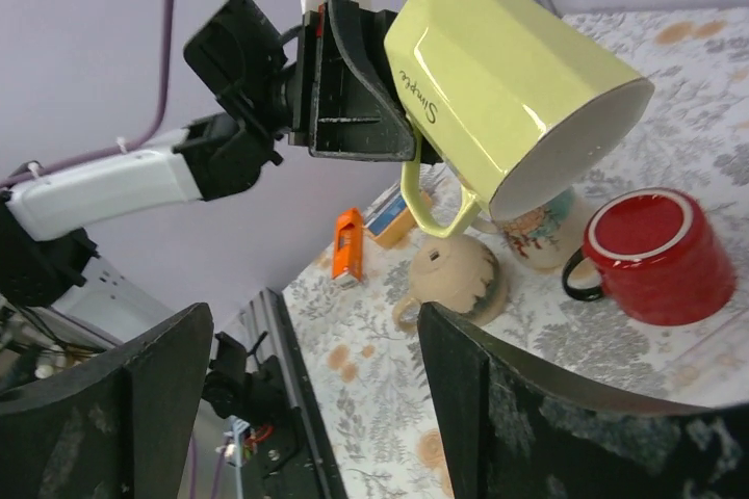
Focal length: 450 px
**Question:** Give the horizontal offset in the image from the fingertips to the red mug.
**Answer:** Right by 251 mm

**Question:** From the fingertips, how far forward (along the gripper axis) is the red mug?
**Answer:** 133 mm

